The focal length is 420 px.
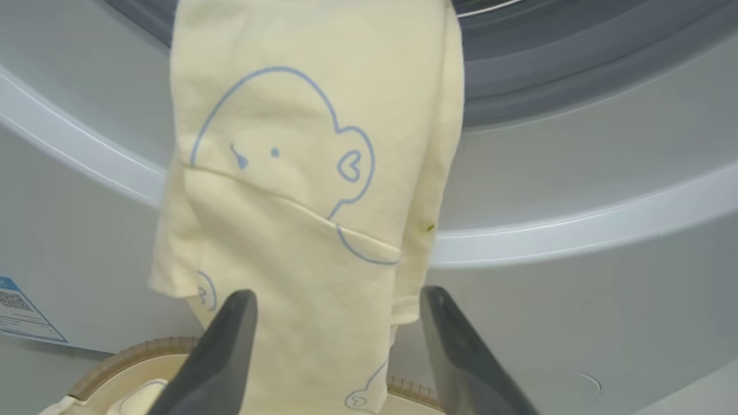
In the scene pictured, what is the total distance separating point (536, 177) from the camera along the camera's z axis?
165 mm

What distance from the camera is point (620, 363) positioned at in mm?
244

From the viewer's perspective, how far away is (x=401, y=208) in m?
0.150

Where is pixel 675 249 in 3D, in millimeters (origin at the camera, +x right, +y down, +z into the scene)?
(116, 16, 168)

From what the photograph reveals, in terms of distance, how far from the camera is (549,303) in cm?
20.3

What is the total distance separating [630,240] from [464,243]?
6.1cm

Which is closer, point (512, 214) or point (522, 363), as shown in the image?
point (512, 214)

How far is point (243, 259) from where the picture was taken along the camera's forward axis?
0.155 m

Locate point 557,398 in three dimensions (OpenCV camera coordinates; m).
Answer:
(0.129, 0.131, 0.295)

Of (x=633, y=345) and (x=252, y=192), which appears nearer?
(x=252, y=192)

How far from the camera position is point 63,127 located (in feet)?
0.525

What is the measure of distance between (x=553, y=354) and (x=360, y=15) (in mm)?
210

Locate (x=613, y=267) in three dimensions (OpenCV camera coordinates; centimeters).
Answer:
(9.9, 2.4, 17.8)

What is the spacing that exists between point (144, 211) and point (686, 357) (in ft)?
0.933

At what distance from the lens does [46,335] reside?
1.030ft

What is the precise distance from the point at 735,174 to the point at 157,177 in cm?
21.7

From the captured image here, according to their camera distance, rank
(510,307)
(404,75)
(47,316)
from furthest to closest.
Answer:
(47,316), (510,307), (404,75)

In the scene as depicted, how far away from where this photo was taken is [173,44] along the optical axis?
0.432 ft

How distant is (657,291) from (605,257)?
0.116 ft

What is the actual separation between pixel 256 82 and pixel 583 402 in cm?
30.0

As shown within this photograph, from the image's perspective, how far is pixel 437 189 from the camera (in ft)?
0.524

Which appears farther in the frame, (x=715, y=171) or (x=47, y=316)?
(x=47, y=316)

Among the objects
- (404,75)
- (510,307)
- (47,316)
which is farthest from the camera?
(47,316)
